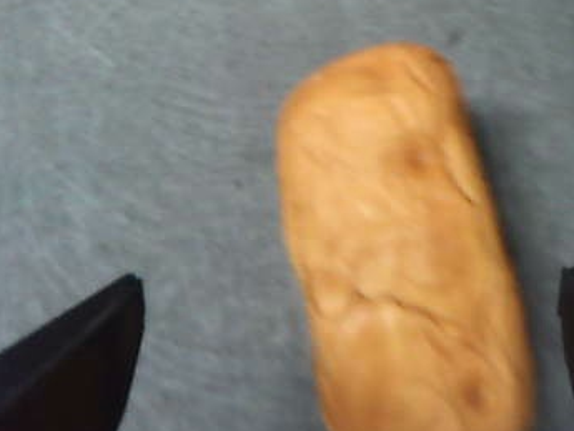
### Is the orange-brown cracked potato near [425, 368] on the gripper's right or left side?
Right

### How far vertically does the orange-brown cracked potato sit from the gripper's forward line, in the gripper's own frame? Roughly is fine. Spell it out.
Down: three centimetres

